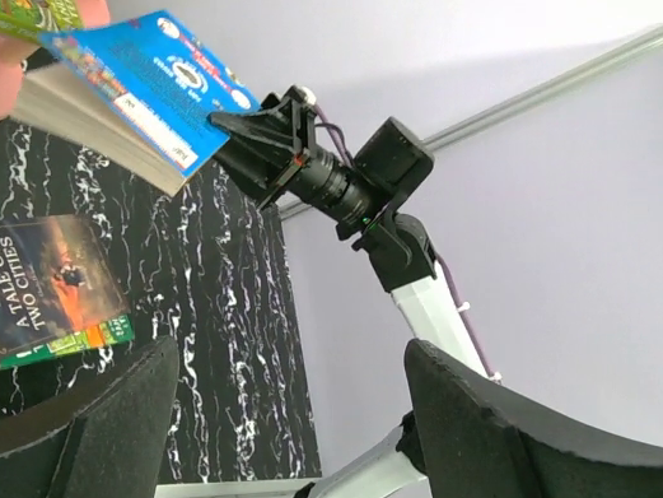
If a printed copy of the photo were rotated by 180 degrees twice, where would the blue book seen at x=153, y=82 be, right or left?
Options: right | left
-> left
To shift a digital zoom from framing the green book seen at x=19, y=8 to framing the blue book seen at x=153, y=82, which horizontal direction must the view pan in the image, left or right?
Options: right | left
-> right
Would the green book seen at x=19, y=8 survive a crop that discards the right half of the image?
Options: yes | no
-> yes
